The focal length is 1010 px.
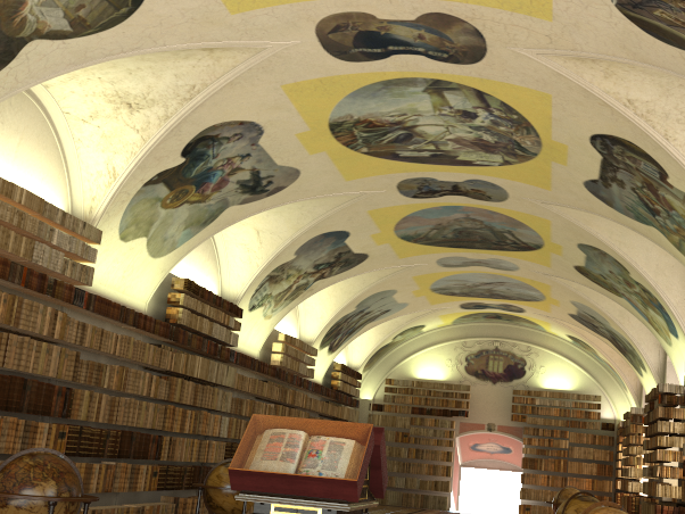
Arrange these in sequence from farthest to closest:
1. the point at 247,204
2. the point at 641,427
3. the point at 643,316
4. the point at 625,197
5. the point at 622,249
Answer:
1. the point at 641,427
2. the point at 643,316
3. the point at 622,249
4. the point at 247,204
5. the point at 625,197

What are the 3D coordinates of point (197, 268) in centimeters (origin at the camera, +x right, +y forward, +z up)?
(-322, 2277, -26)

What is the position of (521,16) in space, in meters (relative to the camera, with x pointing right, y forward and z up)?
(2.29, 12.69, 3.08)

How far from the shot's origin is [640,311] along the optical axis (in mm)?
25326

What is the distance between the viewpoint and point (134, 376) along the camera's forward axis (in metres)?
18.2

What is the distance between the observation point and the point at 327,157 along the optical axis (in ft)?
63.6

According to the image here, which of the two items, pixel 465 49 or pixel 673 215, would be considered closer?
pixel 465 49

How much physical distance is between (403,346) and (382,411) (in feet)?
9.38

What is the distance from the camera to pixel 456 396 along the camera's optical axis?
1556 inches

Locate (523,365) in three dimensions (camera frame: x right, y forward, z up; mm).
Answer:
(7236, 40027, -4331)

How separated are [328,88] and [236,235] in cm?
806

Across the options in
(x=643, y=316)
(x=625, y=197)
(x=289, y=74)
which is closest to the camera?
(x=289, y=74)

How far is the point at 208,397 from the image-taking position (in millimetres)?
22172

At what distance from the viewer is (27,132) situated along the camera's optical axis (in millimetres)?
15391

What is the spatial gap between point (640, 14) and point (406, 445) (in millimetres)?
30901

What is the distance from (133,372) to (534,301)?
18856 mm

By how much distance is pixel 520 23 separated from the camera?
12.9m

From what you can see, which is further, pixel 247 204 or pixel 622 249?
pixel 622 249

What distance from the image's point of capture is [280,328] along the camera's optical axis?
97.7 ft

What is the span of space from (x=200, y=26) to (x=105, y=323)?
672cm

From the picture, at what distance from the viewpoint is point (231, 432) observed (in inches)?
938

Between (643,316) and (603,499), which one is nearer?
(643,316)

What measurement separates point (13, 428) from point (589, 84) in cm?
935
